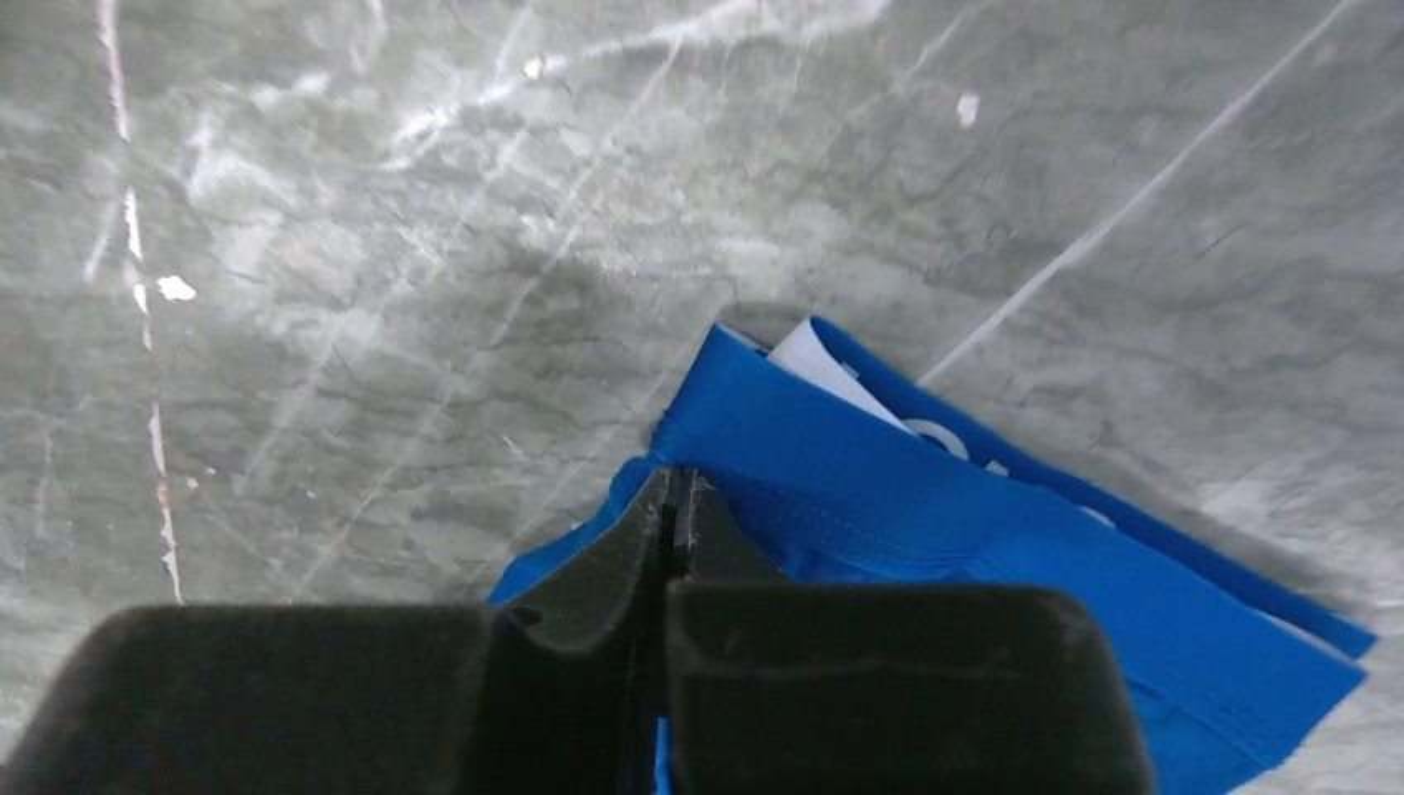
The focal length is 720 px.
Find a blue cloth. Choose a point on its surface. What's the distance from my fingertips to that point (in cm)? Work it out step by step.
Where the fingertips would meet: at (687, 484), depth ≈ 14.9 cm
Blue cloth: at (870, 504), depth ≈ 15.3 cm
Forward = object depth − fingertip depth = 15.3 − 14.9 = 0.4 cm
Right of the fingertips ≈ 3.9 cm
Down from the fingertips ≈ 0.5 cm
Total distance = √(forward² + right² + down²) = √(0.4² + 3.9² + 0.5²) = 4.0 cm
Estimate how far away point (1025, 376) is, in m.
0.148
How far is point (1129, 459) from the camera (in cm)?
15.4
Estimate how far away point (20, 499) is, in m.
0.211
